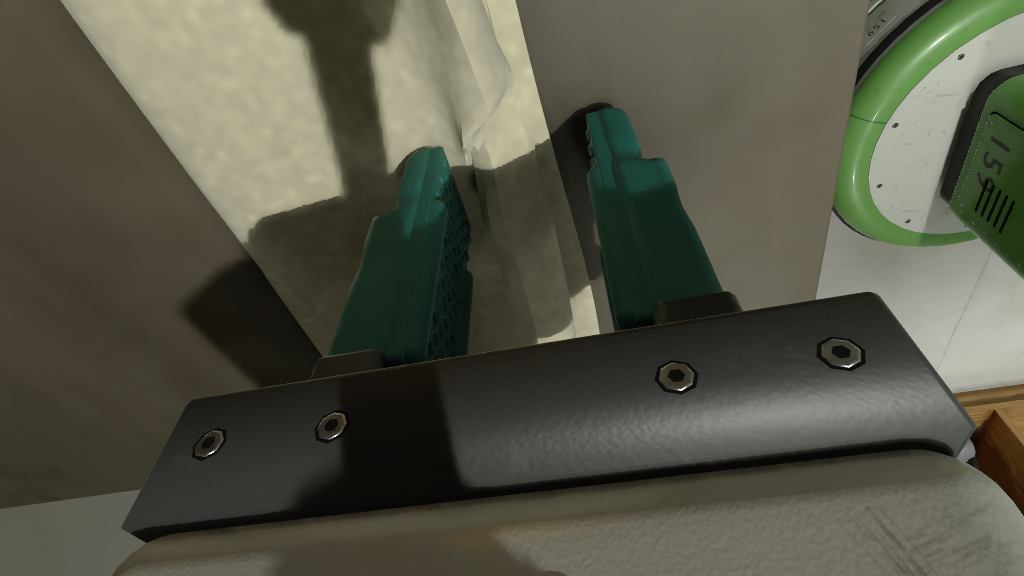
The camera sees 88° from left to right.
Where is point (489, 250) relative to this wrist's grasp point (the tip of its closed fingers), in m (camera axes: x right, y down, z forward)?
(-0.010, 0.021, 0.017)

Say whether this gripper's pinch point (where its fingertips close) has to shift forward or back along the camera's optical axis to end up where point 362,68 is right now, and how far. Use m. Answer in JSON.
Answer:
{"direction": "back", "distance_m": 0.019}

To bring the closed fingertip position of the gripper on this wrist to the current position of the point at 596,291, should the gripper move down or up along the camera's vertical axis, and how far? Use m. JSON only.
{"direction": "down", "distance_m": 0.034}

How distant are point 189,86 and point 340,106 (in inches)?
1.35

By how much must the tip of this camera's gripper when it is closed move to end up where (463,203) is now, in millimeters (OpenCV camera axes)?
(-18, 7, 8)

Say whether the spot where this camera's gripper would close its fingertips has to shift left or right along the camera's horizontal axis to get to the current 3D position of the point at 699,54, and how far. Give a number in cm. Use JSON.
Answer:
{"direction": "right", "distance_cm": 4.4}

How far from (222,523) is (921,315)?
199.1cm

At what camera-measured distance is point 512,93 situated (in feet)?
0.441

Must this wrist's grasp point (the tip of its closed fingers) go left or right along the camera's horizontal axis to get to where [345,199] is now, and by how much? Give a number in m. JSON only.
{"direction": "left", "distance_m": 0.051}

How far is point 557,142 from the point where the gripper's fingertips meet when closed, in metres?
0.013

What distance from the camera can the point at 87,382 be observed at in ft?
0.739

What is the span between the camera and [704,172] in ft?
0.514

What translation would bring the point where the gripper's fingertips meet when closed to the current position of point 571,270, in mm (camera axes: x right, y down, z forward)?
(17, 26, 30)

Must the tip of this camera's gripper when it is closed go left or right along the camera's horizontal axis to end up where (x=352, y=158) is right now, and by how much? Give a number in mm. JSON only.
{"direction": "left", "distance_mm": 47}

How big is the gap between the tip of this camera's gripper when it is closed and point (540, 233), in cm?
1.8

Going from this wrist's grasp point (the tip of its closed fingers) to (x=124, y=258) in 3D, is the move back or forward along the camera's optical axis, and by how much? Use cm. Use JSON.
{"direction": "forward", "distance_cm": 2.9}

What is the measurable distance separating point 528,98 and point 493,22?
0.021 meters

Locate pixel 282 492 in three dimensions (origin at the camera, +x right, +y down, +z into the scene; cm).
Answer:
(-2.7, 2.4, 6.2)

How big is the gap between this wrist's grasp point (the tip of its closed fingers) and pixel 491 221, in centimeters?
1.7

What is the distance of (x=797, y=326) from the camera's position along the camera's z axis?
0.062 metres
